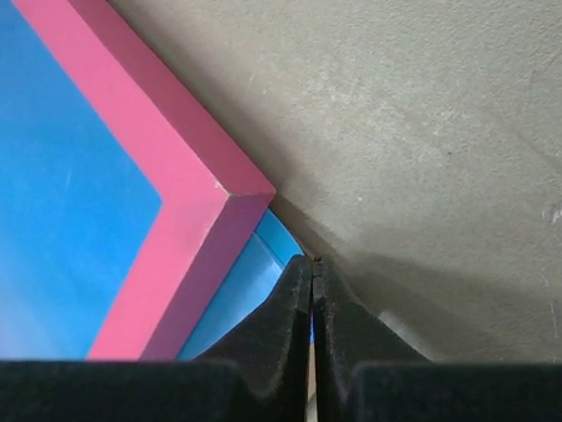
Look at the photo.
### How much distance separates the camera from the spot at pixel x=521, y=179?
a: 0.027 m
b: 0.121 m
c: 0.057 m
b

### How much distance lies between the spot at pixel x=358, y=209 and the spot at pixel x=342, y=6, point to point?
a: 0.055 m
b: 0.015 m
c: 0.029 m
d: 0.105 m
a

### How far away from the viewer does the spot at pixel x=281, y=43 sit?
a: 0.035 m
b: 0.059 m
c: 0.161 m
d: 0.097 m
c

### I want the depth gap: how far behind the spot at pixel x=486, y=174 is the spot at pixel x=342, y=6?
0.021 m

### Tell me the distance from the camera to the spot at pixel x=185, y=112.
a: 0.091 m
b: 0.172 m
b

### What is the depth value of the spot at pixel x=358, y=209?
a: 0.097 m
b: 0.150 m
b

